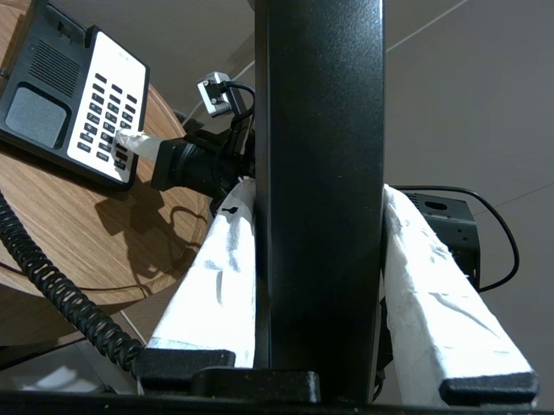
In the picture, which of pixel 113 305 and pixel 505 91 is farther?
pixel 505 91

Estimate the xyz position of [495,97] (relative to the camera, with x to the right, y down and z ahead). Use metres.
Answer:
(0.541, -0.273, 0.918)

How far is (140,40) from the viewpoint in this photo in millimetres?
748

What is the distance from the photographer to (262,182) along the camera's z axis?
120 mm

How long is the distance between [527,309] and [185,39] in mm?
986

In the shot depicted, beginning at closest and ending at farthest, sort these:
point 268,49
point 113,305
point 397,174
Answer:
point 268,49, point 113,305, point 397,174

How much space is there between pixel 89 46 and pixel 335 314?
1.639ft

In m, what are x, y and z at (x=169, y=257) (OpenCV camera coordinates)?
(-0.144, 0.068, 0.502)

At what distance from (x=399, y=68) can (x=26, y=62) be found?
91.9 centimetres

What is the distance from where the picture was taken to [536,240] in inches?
33.87

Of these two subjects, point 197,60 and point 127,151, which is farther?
point 197,60

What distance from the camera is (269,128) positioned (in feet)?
0.376

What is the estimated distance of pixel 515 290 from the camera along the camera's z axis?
2.874 ft

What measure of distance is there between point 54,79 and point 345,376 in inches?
17.69

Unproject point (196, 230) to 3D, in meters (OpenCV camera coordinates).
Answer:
(-0.123, 0.036, 0.573)

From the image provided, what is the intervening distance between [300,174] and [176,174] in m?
0.321

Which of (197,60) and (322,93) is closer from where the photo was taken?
(322,93)

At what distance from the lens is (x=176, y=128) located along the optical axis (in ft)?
2.127

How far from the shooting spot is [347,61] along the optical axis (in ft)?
0.378

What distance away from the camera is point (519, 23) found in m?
0.896

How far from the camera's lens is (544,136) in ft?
2.826

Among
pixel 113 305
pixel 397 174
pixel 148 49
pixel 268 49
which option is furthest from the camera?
pixel 397 174

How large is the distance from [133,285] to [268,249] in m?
0.370
